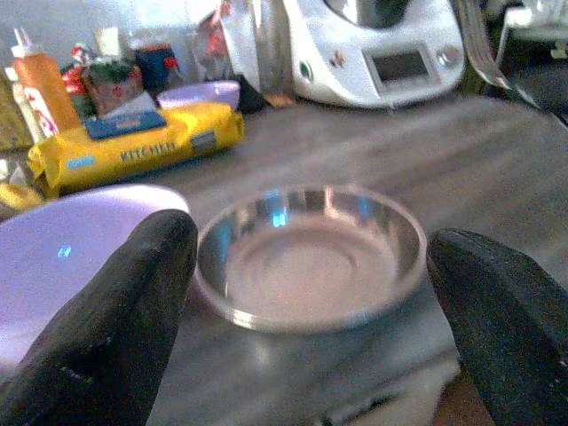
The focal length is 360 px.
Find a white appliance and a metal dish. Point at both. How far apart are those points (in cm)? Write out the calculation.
White appliance: pixel (350, 62), depth ≈ 55.8 cm
Metal dish: pixel (306, 257), depth ≈ 26.3 cm
Offset in the image plane ≈ 27.9 cm
Depth offset = 55.8 - 26.3 = 29.5 cm
Straight-line distance = sqrt(offset in the image plane^2 + depth offset^2) = sqrt(27.9^2 + 29.5^2) = 40.6 cm
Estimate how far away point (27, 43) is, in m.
0.46
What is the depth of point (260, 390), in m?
0.18
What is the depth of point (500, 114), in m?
0.51
